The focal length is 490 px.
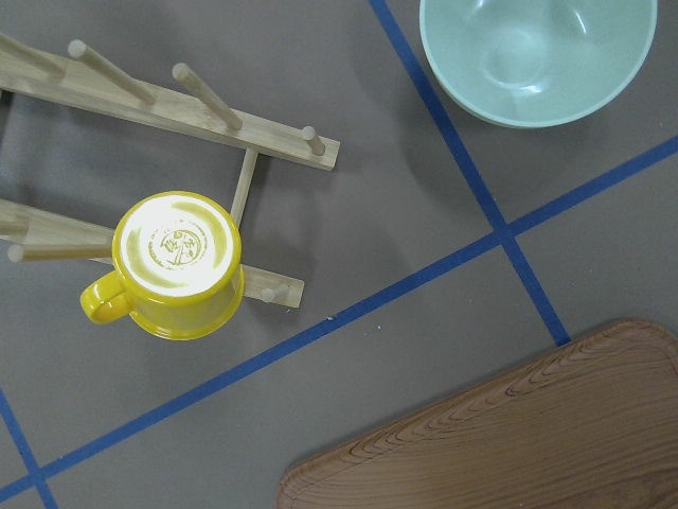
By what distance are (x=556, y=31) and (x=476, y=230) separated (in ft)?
0.465

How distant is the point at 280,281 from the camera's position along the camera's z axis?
0.341 metres

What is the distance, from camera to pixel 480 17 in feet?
1.091

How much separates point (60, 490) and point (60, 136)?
0.906 ft

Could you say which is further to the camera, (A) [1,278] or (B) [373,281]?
(A) [1,278]

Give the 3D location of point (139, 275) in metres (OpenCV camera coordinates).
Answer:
(-0.102, 0.010, 0.252)

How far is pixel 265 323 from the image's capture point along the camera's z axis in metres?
0.364

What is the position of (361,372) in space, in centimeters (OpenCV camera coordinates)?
(1.6, 8.4, 35.6)

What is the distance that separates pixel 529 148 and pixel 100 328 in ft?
1.128

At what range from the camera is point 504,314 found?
34.5 cm

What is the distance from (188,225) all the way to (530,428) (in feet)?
0.837

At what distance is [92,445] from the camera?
37.9 cm

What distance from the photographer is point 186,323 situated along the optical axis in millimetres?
286

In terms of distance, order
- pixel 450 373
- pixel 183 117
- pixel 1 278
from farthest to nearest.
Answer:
pixel 1 278 > pixel 450 373 > pixel 183 117

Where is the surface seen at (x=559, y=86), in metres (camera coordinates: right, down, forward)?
(0.144, -0.111, 0.321)

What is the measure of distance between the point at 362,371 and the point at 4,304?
28.7 centimetres

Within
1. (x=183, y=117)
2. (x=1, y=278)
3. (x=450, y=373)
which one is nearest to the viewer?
(x=183, y=117)

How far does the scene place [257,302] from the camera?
1.196 feet

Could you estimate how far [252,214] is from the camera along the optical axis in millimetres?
365

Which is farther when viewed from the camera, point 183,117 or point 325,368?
point 325,368

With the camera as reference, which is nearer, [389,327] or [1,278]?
[389,327]

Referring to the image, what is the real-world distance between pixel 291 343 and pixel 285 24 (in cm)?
23.3

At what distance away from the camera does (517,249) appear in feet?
1.128
